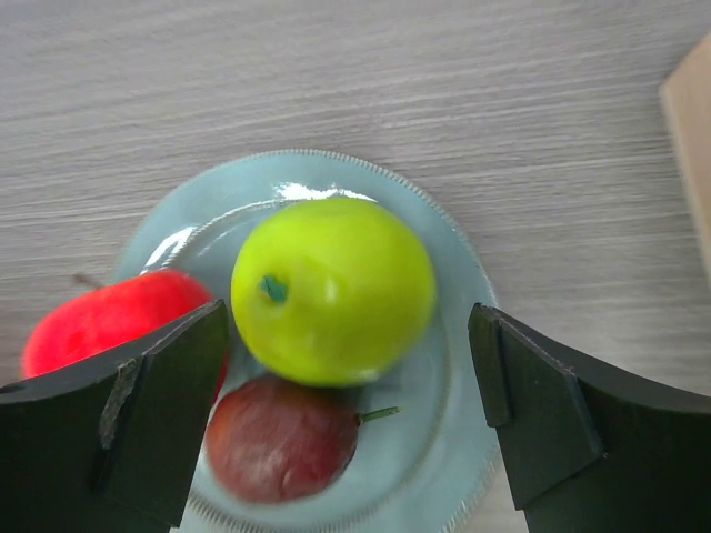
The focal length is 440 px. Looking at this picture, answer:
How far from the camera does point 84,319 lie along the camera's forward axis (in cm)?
16.1

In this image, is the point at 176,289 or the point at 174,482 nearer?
the point at 174,482

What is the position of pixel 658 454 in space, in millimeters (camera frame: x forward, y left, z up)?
(60, -42, -27)

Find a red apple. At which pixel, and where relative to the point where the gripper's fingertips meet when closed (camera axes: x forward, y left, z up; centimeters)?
(106, 317), offset (1.3, 9.2, -0.1)

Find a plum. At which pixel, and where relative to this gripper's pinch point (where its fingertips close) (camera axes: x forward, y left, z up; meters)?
(283, 439), offset (0.015, 0.025, -0.048)

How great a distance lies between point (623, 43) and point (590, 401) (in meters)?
0.220

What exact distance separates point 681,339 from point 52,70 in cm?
40.3

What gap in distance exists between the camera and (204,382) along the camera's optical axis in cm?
12.9

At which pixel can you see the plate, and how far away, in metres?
[467,278], 0.200 metres

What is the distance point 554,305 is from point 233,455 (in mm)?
158

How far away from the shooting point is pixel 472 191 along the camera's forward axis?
0.224m

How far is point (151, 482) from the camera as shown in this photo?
3.80 inches

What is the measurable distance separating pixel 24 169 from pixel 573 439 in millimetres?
344

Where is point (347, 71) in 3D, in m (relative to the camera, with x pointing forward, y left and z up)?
(0.249, 0.006, 0.112)

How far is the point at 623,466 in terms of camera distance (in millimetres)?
68

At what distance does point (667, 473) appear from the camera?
5.9 centimetres

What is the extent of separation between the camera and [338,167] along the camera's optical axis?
0.219 m

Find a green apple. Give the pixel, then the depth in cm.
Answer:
(333, 289), 14.8 cm

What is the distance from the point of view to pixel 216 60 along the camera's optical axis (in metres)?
0.268

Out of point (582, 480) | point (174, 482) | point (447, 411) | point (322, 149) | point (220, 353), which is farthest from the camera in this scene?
point (322, 149)

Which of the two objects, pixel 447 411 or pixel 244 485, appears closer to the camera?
pixel 244 485
